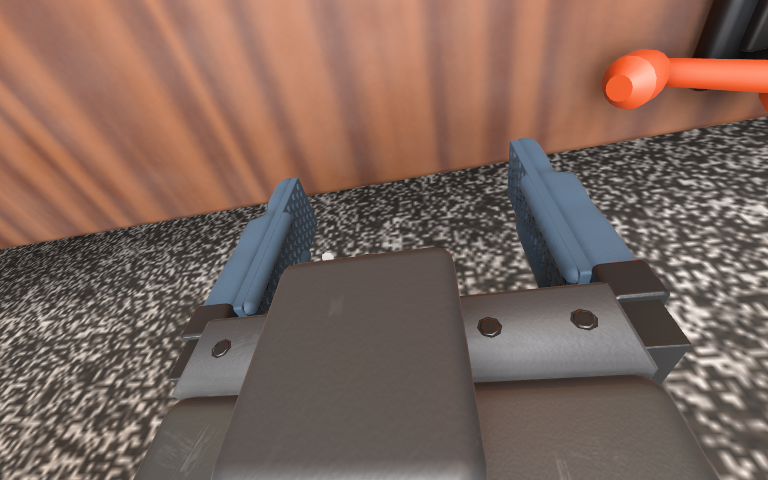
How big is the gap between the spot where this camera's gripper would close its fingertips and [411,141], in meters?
0.062

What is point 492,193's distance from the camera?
0.435 meters

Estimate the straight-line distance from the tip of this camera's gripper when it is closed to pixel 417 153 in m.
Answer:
0.065

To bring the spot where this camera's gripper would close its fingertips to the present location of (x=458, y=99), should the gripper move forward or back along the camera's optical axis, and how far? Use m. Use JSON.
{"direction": "forward", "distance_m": 0.032}

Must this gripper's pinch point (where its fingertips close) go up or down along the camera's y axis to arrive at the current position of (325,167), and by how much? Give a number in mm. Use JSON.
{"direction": "up", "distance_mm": 23}

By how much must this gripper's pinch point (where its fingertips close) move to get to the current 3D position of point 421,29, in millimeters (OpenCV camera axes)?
(10, -80, 9)

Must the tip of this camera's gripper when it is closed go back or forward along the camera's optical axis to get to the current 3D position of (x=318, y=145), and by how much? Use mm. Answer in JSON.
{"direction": "forward", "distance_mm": 55}

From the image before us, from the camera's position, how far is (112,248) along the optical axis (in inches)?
21.93

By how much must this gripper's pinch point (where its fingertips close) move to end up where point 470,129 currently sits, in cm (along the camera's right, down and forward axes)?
(4.3, -4.1, 4.4)

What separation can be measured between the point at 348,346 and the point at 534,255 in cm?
9.6

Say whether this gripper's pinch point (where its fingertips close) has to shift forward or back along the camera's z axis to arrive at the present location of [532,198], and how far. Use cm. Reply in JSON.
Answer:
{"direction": "back", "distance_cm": 4.6}

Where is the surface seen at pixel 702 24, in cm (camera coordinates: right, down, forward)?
(15.4, -10.4, 15.9)

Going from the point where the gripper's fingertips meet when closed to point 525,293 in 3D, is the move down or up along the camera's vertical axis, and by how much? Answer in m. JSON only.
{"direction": "down", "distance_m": 0.037}

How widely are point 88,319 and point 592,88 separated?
1.953 feet

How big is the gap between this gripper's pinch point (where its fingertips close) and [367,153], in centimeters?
6.8

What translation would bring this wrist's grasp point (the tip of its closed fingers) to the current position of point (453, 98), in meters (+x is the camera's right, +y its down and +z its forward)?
(0.030, -0.055, 0.032)

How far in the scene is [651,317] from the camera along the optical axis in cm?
7.2

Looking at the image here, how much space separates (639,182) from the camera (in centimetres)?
38.8

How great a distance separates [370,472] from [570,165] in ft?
1.619

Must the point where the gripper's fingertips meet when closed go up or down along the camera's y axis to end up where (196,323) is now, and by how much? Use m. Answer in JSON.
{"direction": "down", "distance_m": 0.050}
